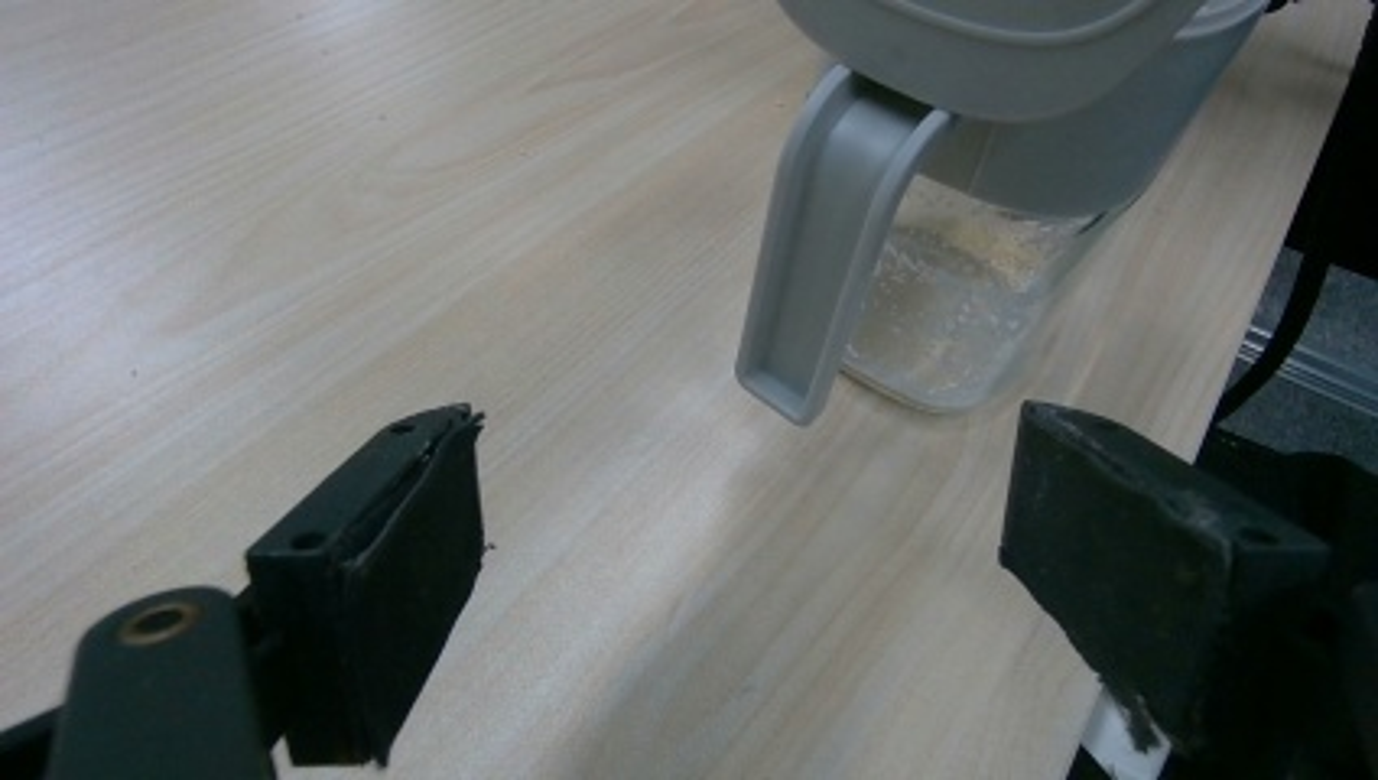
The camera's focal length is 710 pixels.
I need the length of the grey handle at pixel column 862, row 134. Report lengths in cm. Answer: 6.8
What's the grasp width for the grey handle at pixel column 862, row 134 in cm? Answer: 2.1
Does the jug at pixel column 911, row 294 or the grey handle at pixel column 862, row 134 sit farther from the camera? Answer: jug
